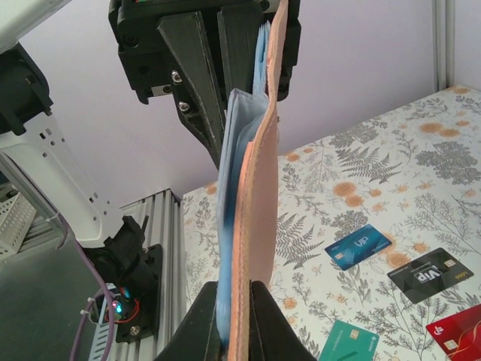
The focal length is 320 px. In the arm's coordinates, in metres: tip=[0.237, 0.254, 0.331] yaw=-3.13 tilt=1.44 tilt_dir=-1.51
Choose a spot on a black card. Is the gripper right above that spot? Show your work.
Black card: at (435, 271)
Spot straight below the gripper: (238, 298)
Error right in the image ≈ 0.162 m
Error up in the image ≈ 0.230 m
Image right, in the arm's axes = (cos(yaw), sin(yaw)) = (cos(-3.13), sin(-3.13)) = (-1.000, -0.012)
Image up, in the arm's axes = (-sin(yaw), cos(yaw)) = (0.012, -1.000)
Move = error right * image right + error up * image up = 0.162 * (-1.000, -0.012) + 0.230 * (0.012, -1.000) = (-0.159, -0.232) m
Target = tip + move = (0.237, 0.254) + (-0.159, -0.232) = (0.078, 0.022) m
Length of the move = sqrt((-0.159)^2 + (-0.232)^2) = 0.281 m
Lined up (within 0.02 m)? 0.281 >= 0.02, so no
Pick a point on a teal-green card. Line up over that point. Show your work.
Teal-green card: at (351, 342)
Spot straight below the gripper: (238, 298)
Error right in the image ≈ 0.033 m
Error up in the image ≈ 0.157 m (measured in the arm's xy plane; from this camera angle, the point appears below the landing spot)
Image right, in the arm's axes = (cos(yaw), sin(yaw)) = (cos(-3.13), sin(-3.13)) = (-1.000, -0.012)
Image up, in the arm's axes = (-sin(yaw), cos(yaw)) = (0.012, -1.000)
Move = error right * image right + error up * image up = 0.033 * (-1.000, -0.012) + 0.157 * (0.012, -1.000) = (-0.031, -0.157) m
Target = tip + move = (0.237, 0.254) + (-0.031, -0.157) = (0.206, 0.097) m
Length of the move = sqrt((-0.031)^2 + (-0.157)^2) = 0.160 m
Lined up before moving (within 0.02 m)? 0.160 >= 0.02, so no
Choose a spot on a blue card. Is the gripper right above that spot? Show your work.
Blue card: at (364, 242)
Spot straight below the gripper: (238, 298)
Error right in the image ≈ 0.095 m
Error up in the image ≈ 0.304 m
Image right, in the arm's axes = (cos(yaw), sin(yaw)) = (cos(-3.13), sin(-3.13)) = (-1.000, -0.012)
Image up, in the arm's axes = (-sin(yaw), cos(yaw)) = (0.012, -1.000)
Move = error right * image right + error up * image up = 0.095 * (-1.000, -0.012) + 0.304 * (0.012, -1.000) = (-0.091, -0.305) m
Target = tip + move = (0.237, 0.254) + (-0.091, -0.305) = (0.146, -0.051) m
Length of the move = sqrt((-0.091)^2 + (-0.305)^2) = 0.318 m
Lined up (within 0.02 m)? 0.318 >= 0.02, so no
